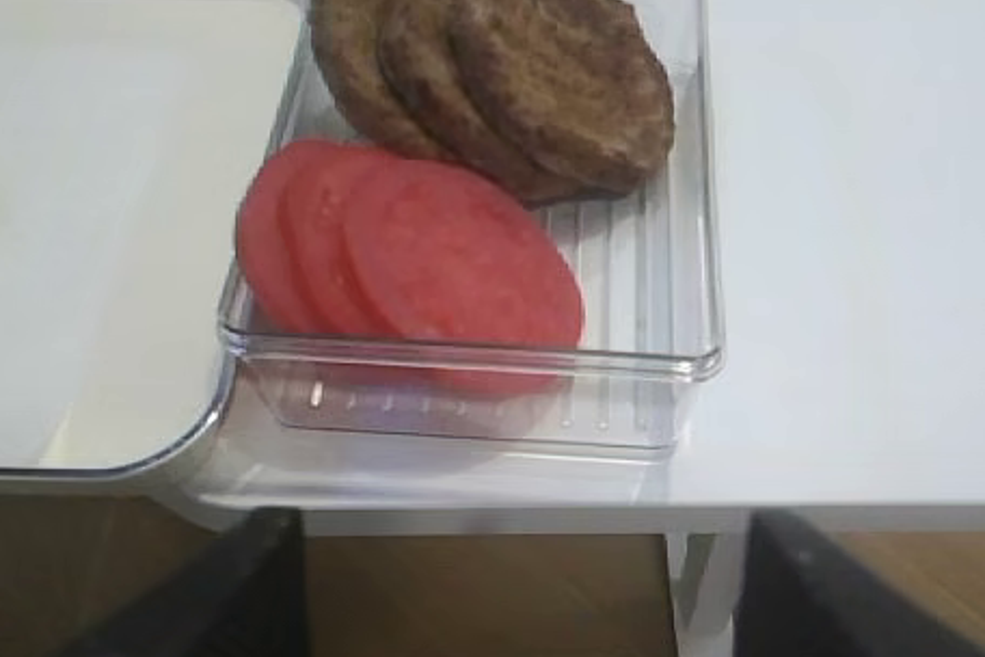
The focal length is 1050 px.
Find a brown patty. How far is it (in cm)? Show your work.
Pixel: (562, 76)
Opposite edges: (458, 4), (671, 140)
Span in pixels = sqrt((671 - 458)^2 + (140 - 4)^2) = 253 px
True span: about 8.6 cm
Depth = focal length * true span / span in pixels = 1050 * 8.6 / 253 = 35.7 cm
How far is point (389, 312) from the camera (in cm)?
28.0
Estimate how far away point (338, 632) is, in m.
1.139
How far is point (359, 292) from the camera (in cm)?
28.1
